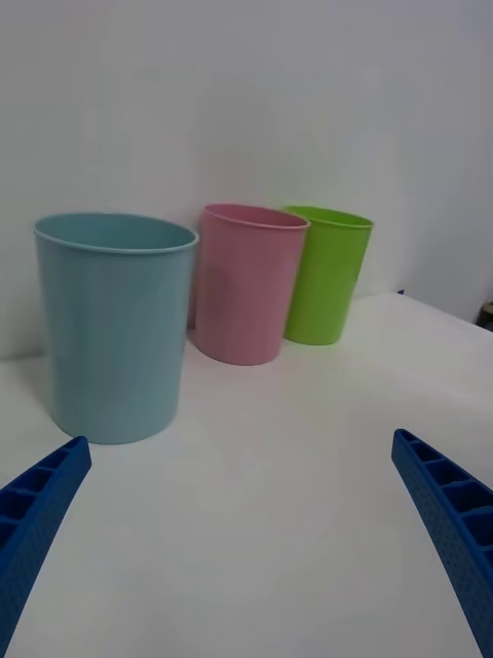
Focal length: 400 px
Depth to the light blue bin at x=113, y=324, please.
37.4 cm.

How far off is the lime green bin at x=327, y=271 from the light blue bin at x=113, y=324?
39.3 cm.

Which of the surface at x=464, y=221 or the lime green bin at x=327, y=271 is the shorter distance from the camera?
The lime green bin at x=327, y=271.

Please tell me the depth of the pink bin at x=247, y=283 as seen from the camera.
56.8 cm.

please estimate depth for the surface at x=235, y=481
40.8 cm.

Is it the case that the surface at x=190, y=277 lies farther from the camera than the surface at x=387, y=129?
No.

